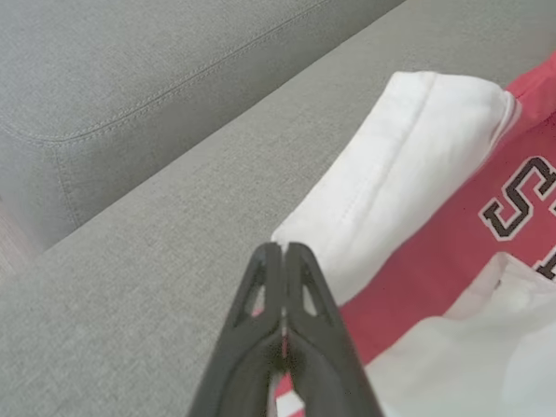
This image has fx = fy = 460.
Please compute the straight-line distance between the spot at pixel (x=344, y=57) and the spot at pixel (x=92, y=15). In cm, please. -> about 28.1 centimetres
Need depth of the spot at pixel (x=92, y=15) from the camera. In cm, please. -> about 48.9 centimetres
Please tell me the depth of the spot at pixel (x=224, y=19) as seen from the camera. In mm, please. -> about 486 millimetres
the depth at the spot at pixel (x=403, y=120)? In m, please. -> about 0.163 metres
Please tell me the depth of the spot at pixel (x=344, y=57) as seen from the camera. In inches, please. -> about 15.7 inches
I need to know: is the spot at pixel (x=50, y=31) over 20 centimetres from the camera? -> yes
